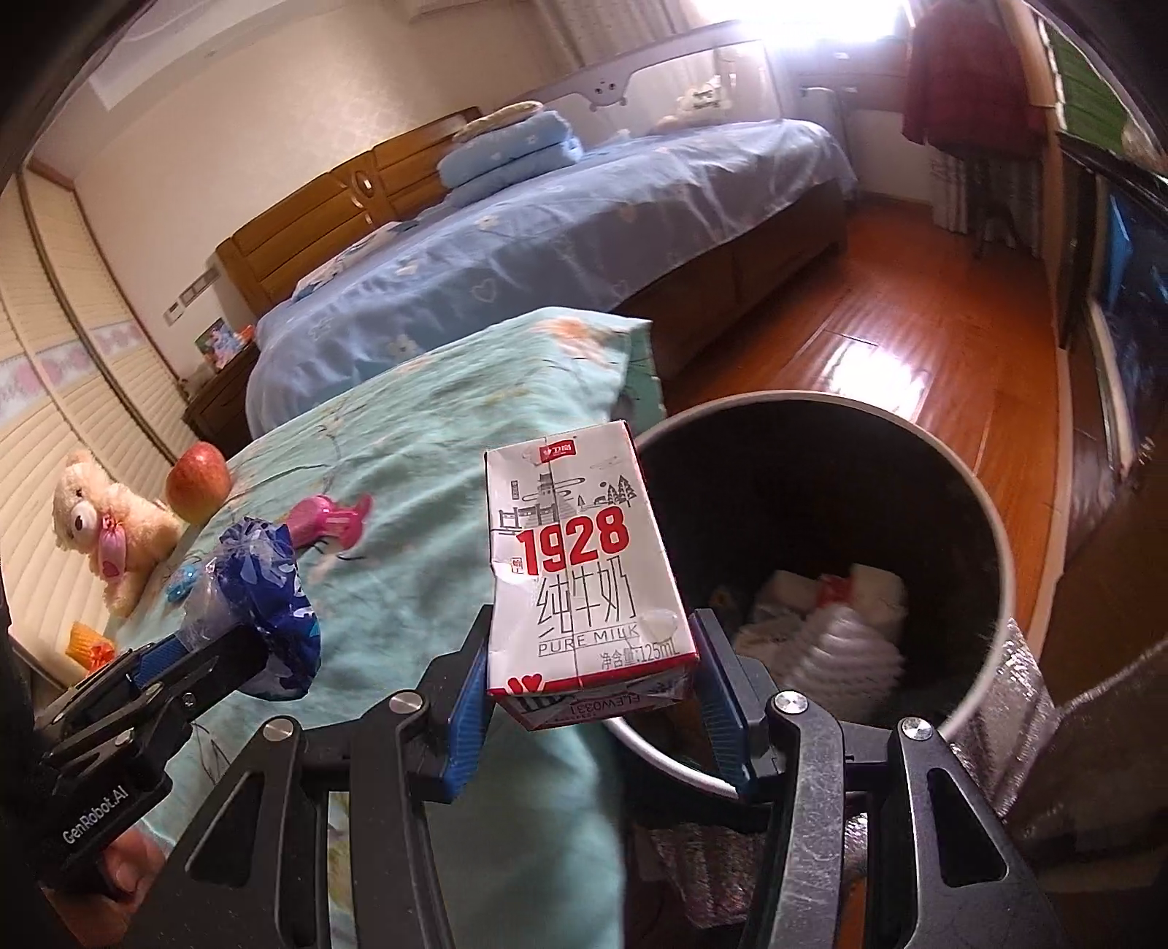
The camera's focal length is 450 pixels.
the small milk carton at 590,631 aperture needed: 42 millimetres
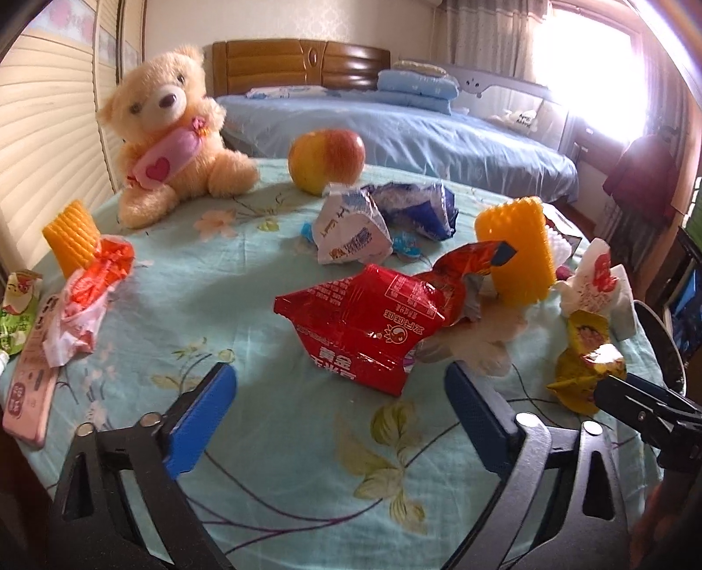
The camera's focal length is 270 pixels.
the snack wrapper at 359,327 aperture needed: 63 millimetres
